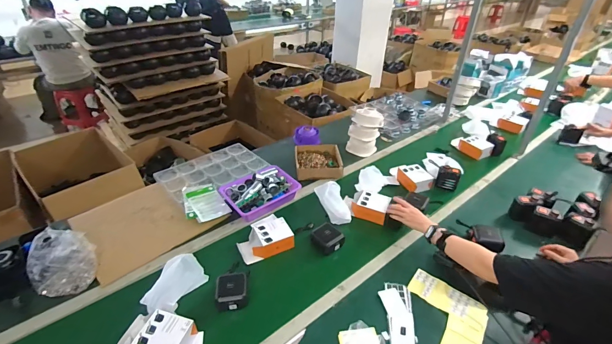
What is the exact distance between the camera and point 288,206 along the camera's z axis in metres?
1.289

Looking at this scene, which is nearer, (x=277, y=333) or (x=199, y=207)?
(x=277, y=333)

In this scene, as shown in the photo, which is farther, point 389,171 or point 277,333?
point 389,171

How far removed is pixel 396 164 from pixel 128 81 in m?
2.234

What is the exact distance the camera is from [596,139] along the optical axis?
173.9cm

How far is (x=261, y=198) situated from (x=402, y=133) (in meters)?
0.999

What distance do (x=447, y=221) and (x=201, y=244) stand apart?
93.2 centimetres

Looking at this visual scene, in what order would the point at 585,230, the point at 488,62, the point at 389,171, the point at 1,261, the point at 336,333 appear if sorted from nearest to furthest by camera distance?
the point at 336,333, the point at 1,261, the point at 585,230, the point at 389,171, the point at 488,62

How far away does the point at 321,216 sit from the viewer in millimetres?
1232

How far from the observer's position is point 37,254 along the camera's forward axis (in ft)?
3.062

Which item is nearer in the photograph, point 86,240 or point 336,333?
point 336,333

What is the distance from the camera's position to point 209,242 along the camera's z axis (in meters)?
1.135

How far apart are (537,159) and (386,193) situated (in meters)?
0.927

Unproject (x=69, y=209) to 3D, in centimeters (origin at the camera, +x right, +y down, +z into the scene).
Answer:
(-108.2, 17.0, 141.9)

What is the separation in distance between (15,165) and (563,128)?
9.853ft

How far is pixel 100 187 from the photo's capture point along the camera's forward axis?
1.489m

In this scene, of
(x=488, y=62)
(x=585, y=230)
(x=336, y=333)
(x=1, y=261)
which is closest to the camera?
(x=336, y=333)

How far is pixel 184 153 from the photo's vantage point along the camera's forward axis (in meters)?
2.279

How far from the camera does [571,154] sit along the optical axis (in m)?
1.675

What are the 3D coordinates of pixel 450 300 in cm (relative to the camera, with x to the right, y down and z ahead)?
(43.3, 38.7, 93.1)

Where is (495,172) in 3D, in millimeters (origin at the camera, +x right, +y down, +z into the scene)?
(914, 1, 1497)

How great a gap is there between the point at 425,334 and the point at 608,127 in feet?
5.831

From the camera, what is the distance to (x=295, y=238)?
1.114 m
